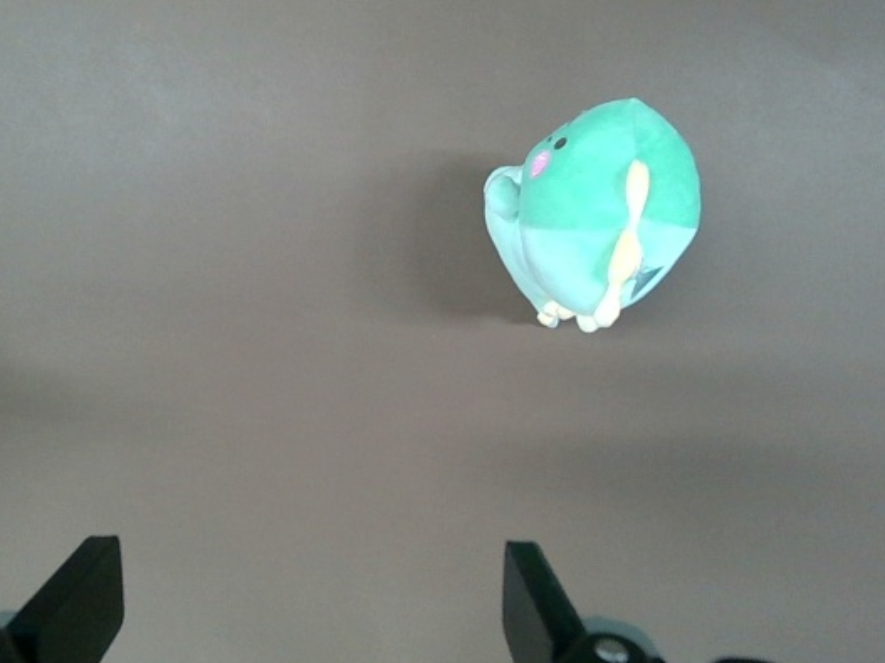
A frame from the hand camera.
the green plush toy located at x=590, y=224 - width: 4 inches.
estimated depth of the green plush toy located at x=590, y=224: 14 inches.
